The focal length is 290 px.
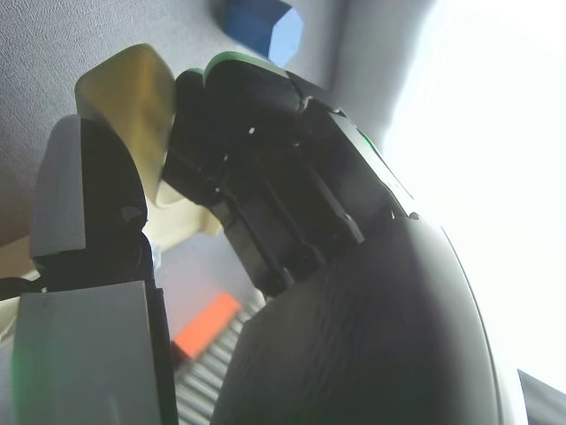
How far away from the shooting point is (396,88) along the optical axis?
0.328 metres

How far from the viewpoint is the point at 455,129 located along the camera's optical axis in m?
0.333

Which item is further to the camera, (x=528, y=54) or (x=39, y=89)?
(x=528, y=54)

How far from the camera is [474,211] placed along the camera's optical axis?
40.3 centimetres

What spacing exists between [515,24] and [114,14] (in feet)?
0.932

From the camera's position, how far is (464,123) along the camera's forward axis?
32.2cm

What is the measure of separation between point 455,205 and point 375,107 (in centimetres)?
18.0

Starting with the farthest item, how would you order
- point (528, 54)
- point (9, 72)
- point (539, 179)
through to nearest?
1. point (539, 179)
2. point (528, 54)
3. point (9, 72)

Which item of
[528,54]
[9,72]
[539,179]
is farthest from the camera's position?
[539,179]

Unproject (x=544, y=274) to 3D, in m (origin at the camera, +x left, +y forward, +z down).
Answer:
(-0.351, 0.419, 0.071)

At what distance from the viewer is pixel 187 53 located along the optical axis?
0.559 feet

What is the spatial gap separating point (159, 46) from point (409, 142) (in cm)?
30.7

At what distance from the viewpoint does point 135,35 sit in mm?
141

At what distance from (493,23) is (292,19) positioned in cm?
18.3

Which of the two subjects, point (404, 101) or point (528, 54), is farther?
point (404, 101)

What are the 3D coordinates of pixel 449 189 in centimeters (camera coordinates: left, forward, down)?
(-20.0, 39.7, -5.1)

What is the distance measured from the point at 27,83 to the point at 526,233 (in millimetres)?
498

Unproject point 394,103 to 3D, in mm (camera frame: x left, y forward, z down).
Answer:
(-108, 343, -145)

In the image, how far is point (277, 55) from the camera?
0.181 meters

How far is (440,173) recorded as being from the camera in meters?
0.386

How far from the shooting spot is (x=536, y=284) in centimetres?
43.8

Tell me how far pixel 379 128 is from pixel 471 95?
110mm

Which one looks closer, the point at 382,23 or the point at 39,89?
the point at 39,89
